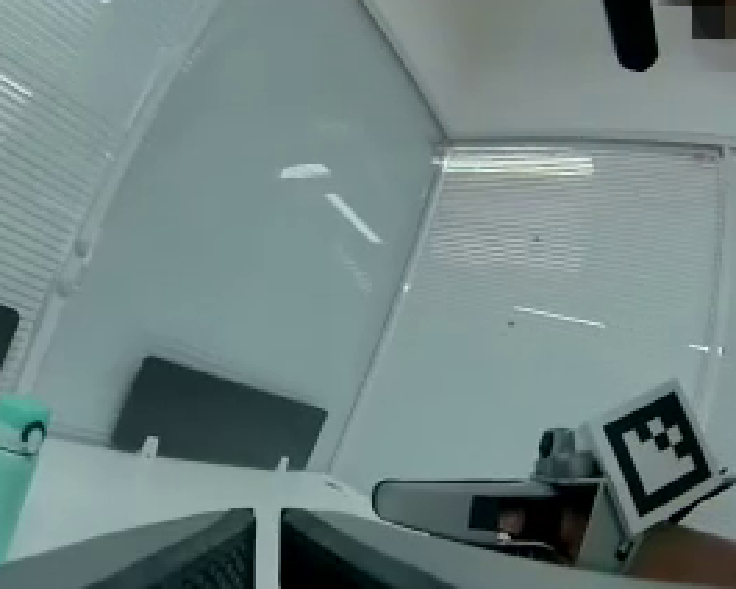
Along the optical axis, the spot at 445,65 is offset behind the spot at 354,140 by 0.43 meters.
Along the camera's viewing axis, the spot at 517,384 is 1.50 meters out.
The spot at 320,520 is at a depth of 0.09 meters.
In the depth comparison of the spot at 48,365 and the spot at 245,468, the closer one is the spot at 48,365.
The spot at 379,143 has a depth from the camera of 1.56 meters.
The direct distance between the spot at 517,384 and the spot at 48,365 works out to 1.45 meters.
